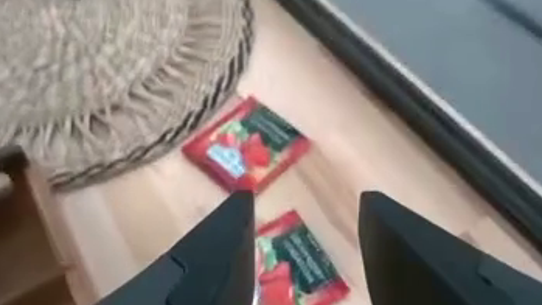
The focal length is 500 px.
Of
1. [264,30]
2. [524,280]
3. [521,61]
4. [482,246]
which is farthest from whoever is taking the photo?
[521,61]

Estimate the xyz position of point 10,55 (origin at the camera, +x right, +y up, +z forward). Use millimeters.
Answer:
(-222, 83, 419)

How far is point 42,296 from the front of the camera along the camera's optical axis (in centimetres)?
26.4

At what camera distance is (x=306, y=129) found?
0.392m

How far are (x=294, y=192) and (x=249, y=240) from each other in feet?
0.880

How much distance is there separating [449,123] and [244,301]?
0.325 metres

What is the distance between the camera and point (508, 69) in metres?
1.715

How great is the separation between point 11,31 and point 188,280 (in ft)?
1.465

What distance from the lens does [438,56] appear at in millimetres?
1736

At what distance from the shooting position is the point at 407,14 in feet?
6.152

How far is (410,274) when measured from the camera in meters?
0.080

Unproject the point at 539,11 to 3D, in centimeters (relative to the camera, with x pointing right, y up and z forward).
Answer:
(103.3, 54.2, 192.6)

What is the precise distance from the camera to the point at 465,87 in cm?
165.1

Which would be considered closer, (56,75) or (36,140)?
(36,140)

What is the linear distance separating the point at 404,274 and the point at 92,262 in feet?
0.906

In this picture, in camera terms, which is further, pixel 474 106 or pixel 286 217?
pixel 474 106

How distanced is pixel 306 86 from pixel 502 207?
17.3 centimetres

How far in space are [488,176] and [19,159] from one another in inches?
12.11

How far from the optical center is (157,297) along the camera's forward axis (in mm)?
63

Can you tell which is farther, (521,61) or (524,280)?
(521,61)

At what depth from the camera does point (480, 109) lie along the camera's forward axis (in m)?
1.595

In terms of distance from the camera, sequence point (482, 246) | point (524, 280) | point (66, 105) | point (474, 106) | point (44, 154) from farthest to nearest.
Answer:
point (474, 106)
point (66, 105)
point (44, 154)
point (482, 246)
point (524, 280)

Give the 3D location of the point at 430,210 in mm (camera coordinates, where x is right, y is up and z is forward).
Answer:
(110, -40, 353)
